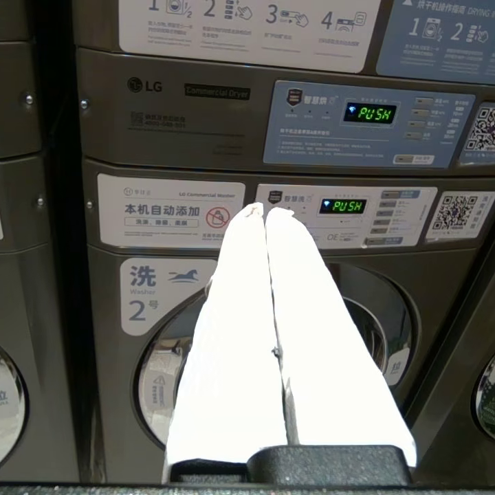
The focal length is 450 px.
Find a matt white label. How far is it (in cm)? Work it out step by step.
Location: (297, 33)
Edges: (119, 36), (371, 36)
Apparent size = 371 − 119 = 252 px
True size ≈ 28.5 cm
Distance = focal length × true size ÷ apparent size = 450 × 28.5 ÷ 252 = 50.9 cm
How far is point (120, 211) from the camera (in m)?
0.599
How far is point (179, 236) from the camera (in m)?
0.630
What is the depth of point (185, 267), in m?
0.663
